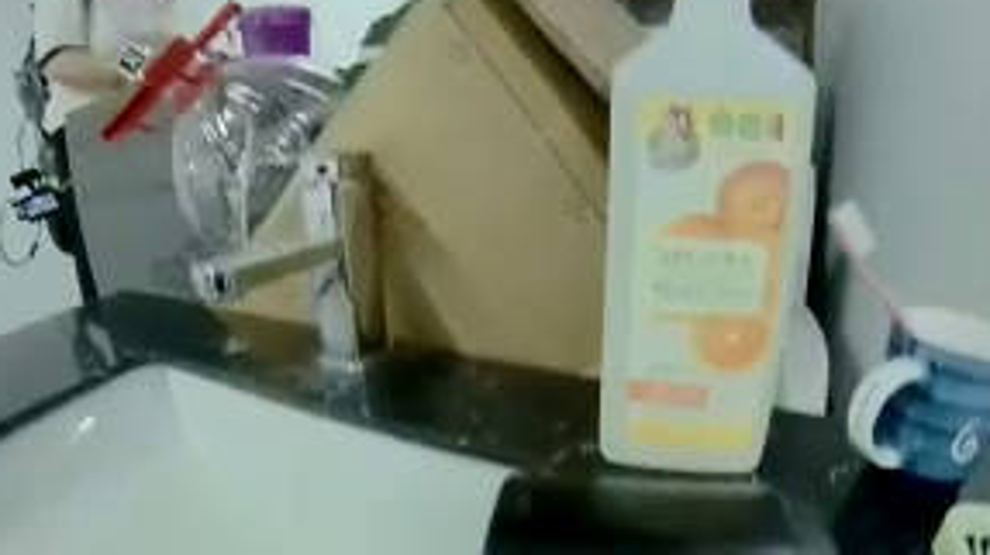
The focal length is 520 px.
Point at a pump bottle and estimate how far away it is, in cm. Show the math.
Location: (705, 263)
Edges: (608, 168), (811, 176)
Apparent span = sqrt((811 - 608)**2 + (176 - 168)**2) = 203 px
Physical span ~ 9.5 cm
Depth = focal length * physical span / apparent span = 520 * 9.5 / 203 = 24.3 cm
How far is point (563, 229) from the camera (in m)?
0.347
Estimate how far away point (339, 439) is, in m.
0.346
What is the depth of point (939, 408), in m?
0.235
